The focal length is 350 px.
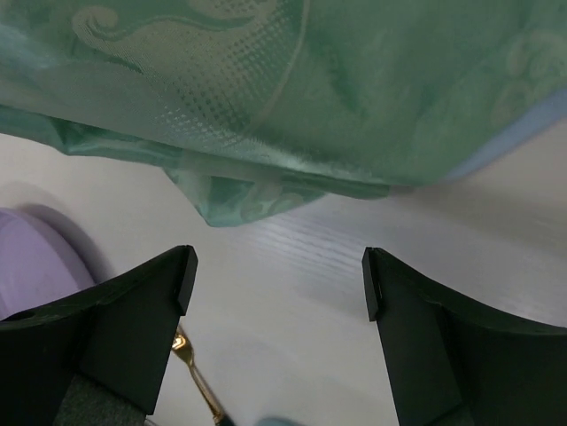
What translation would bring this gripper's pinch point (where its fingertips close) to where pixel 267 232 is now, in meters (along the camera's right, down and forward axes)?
(-0.009, -0.006, 0.068)

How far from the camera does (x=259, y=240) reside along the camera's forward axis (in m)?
0.223

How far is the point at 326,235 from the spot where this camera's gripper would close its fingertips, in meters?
0.056

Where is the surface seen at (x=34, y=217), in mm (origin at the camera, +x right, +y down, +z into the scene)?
(-225, 7, 300)

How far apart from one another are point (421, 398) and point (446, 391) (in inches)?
0.68

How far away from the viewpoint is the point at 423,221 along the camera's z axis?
0.570ft

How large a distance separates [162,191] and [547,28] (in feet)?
0.738

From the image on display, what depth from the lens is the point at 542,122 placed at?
0.143 m

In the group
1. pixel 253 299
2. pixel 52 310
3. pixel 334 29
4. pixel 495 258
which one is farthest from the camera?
pixel 253 299

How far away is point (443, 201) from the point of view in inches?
6.59

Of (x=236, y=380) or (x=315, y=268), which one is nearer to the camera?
(x=315, y=268)

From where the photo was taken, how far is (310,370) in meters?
0.235

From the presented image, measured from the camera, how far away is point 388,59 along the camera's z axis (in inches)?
5.74

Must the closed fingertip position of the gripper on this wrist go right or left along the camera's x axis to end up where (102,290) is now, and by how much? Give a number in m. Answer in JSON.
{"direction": "left", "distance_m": 0.046}

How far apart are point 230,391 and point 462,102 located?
259 millimetres

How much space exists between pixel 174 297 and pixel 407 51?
0.449 ft

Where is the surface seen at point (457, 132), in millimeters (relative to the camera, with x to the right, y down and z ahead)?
(74, -34, 153)

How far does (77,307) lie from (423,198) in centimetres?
14.9

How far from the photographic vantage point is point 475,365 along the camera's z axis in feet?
0.205

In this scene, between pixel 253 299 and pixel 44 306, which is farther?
pixel 253 299

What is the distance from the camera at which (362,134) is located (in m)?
0.155

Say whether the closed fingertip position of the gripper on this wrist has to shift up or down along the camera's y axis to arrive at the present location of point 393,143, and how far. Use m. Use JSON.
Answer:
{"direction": "up", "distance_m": 0.050}

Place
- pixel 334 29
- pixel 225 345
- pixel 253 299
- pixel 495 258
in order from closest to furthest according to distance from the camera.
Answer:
pixel 334 29 → pixel 495 258 → pixel 253 299 → pixel 225 345

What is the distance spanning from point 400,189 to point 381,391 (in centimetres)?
13.1

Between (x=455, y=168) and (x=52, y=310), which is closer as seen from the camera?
(x=52, y=310)

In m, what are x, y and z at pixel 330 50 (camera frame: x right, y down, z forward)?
(0.016, -0.066, 0.142)

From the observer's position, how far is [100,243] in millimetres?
293
